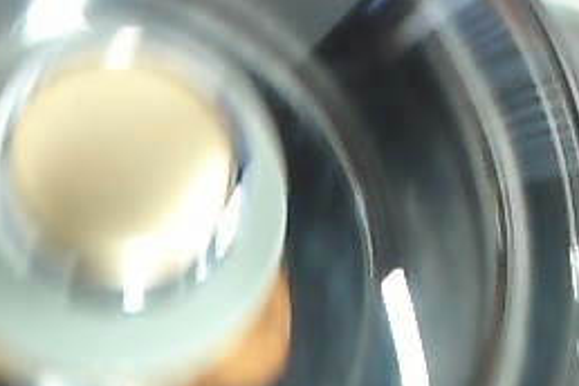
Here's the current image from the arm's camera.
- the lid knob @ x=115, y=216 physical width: 1.5 inches.
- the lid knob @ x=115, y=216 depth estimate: 6.7 inches.
